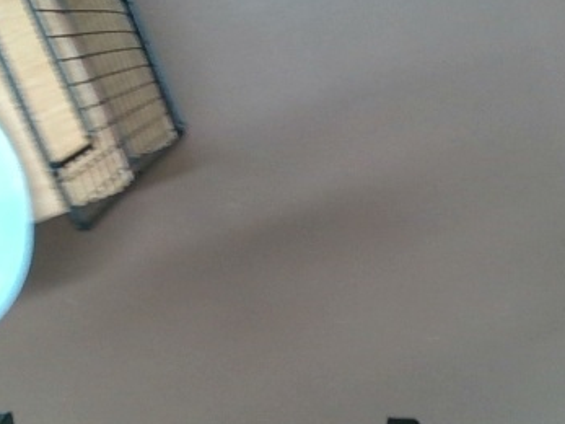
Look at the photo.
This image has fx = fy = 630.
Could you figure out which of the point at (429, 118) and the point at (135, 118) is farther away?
The point at (429, 118).
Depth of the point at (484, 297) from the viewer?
Around 53.5 cm.
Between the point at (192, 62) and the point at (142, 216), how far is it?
Around 13.3 cm.
